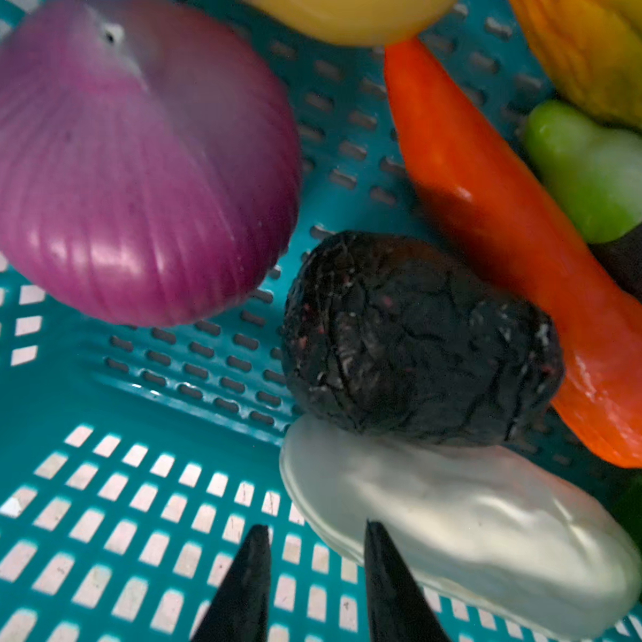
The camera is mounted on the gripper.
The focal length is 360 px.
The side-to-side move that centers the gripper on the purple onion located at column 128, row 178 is 33 mm to the left.
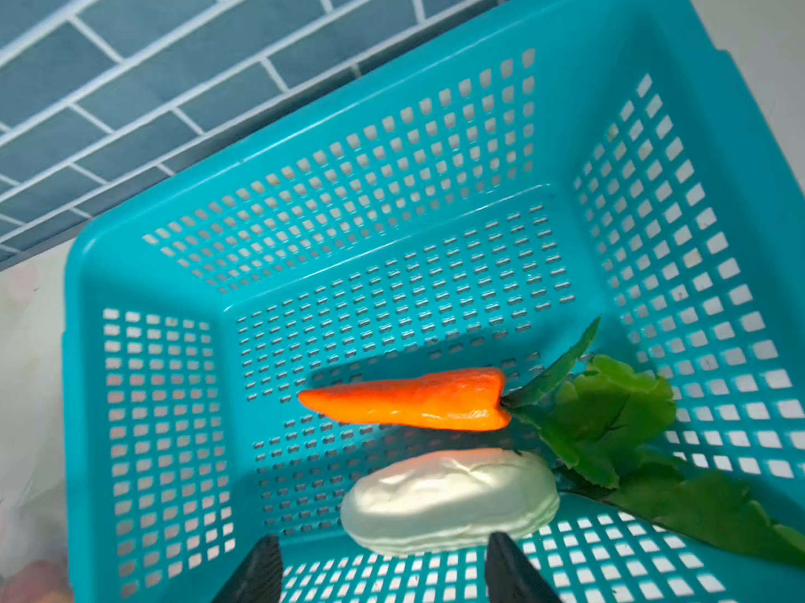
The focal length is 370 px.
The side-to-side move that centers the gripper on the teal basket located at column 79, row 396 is 176 mm to the left.
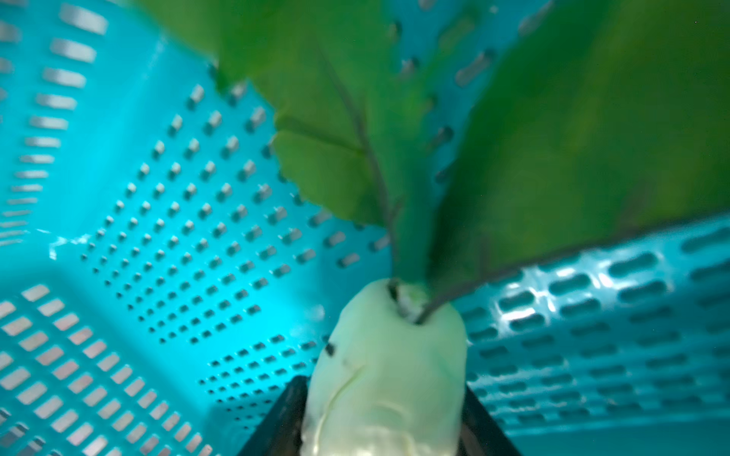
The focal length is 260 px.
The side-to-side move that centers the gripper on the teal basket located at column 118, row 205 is 122 mm to the left.
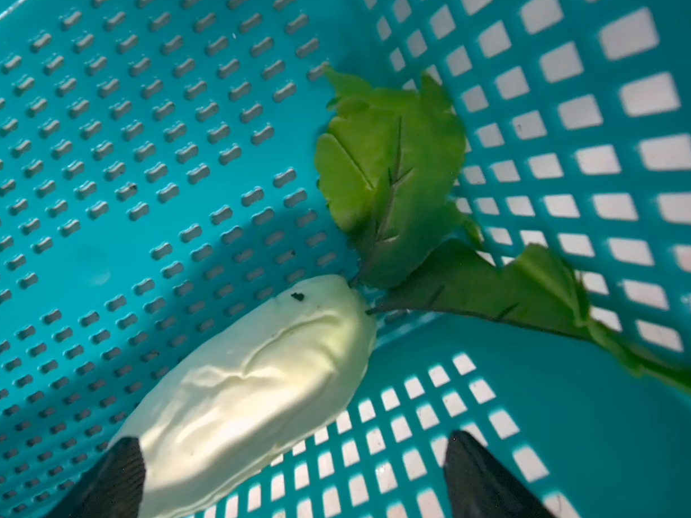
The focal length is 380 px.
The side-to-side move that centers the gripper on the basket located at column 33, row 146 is 106 mm to the left.
